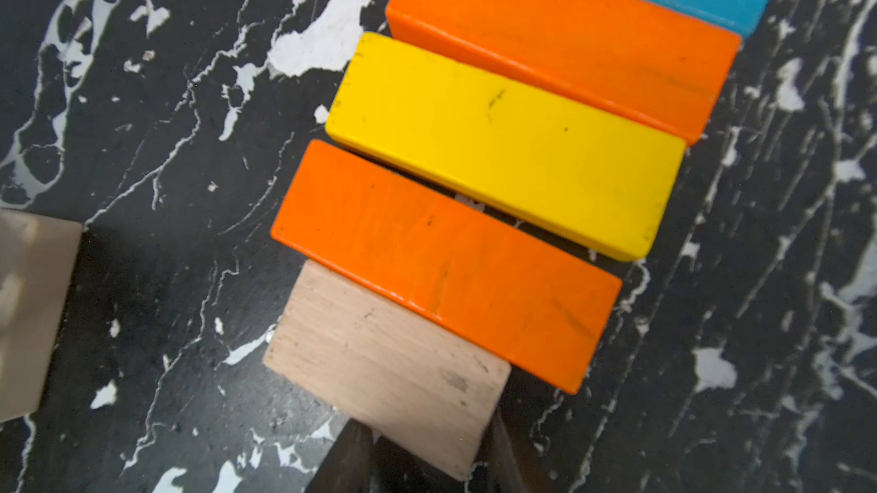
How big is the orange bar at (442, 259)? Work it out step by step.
Real size ≈ 8.7 cm
Endpoints: (291, 184), (599, 338)
Apparent size = √((599 − 291)² + (338 − 184)²) = 344 px
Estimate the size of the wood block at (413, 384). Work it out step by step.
Real size ≈ 5.8 cm
Endpoints: (282, 316), (487, 423)
Apparent size = √((487 − 282)² + (423 − 316)²) = 231 px
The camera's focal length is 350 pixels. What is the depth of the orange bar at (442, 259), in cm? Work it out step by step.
Depth = focal length × real size / apparent size = 350 × 8.7 / 344 = 8.9 cm
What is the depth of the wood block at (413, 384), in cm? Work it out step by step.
Depth = focal length × real size / apparent size = 350 × 5.8 / 231 = 8.8 cm
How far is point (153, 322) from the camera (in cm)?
11.2
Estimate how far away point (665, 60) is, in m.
0.09
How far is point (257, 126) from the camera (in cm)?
11.6
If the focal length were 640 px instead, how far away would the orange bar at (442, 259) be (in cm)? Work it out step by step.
Depth = focal length × real size / apparent size = 640 × 8.7 / 344 = 16.2 cm
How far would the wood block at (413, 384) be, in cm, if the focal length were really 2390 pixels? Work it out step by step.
Depth = focal length × real size / apparent size = 2390 × 5.8 / 231 = 60.0 cm
